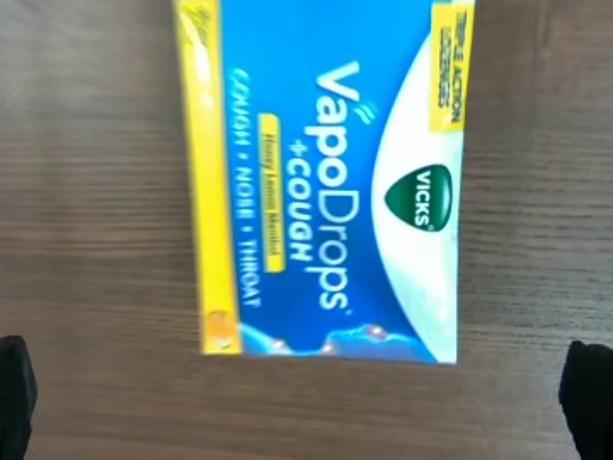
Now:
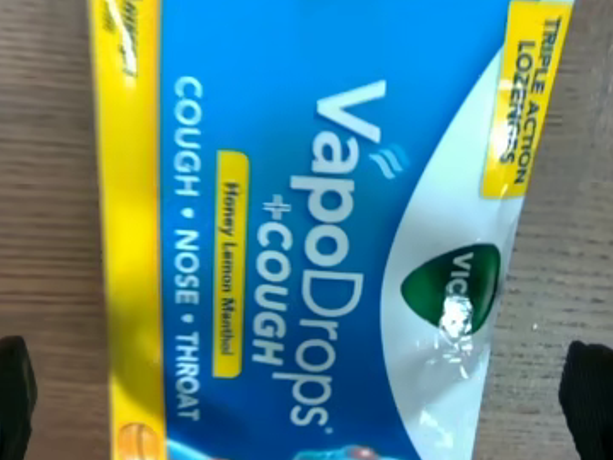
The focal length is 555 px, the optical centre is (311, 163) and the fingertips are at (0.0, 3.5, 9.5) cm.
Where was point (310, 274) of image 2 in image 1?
[323, 192]
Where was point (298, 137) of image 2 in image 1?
[307, 101]
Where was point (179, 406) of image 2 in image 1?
[245, 296]
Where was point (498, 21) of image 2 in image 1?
[425, 17]
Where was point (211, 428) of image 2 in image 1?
[269, 313]
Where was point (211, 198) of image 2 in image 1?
[257, 145]
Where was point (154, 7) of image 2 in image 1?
[216, 30]
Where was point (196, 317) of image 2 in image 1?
[253, 228]
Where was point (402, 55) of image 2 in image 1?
[366, 43]
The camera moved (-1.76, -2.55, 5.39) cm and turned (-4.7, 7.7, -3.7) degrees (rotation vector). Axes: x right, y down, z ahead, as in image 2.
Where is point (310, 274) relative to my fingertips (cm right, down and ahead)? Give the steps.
In image 1: (323, 192)
Lens distortion: small
Corrected for the turn = (323, 192) rotated by (4.7, -7.7, 3.7) degrees = (248, 145)
Parallax in y = 145 − 274 = -129 px
Pixels from centre = 145 − 163 = -18 px
Depth = (focal length × move down − pixels from centre × move ahead) / parallax = (555 × (-2.55) − (-18) × 5.39) / (-129) = (-1415.25 − (-97.02)) / (-129) = -1318.23 / (-129) = 10.2 cm
Right of the camera = (x − centre x) × depth / focal length = (310 − 311) × 10.2 / 555 = 0.0 cm
Down from the camera = (y − centre y) × depth / focal length = (274 − 163) × 10.2 / 555 = 2.0 cm
From the fingertips = (right, down, depth) − fingertips = (0.0, 2.0, 10.2) − (0.0, 3.5, 9.5) = (0.0, -1.5, 0.7) cm
Is that point where the fingertips would close? maybe
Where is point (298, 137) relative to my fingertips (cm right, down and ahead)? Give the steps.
In image 1: (307, 101)
Lens distortion: small
Corrected for the turn = (307, 101) rotated by (4.7, -7.7, 3.7) degrees = (237, 51)
Parallax in y = 51 − 137 = -86 px
Pixels from centre = 51 − 163 = -112 px
Depth = (focal length × move down − pixels from centre × move ahead) / parallax = (555 × (-2.55) − (-112) × 5.39) / (-86) = (-1415.25 − (-603.68)) / (-86) = -811.57 / (-86) = 9.4 cm
Right of the camera = (x − centre x) × depth / focal length = (298 − 311) × 9.4 / 555 = -0.2 cm
Down from the camera = (y − centre y) × depth / focal length = (137 − 163) × 9.4 / 555 = -0.4 cm
From the fingertips = (right, down, depth) − fingertips = (-0.2, -0.4, 9.4) − (0.0, 3.5, 9.5) = (-0.2, -3.9, -0.1) cm
Is that point where the fingertips would close? no
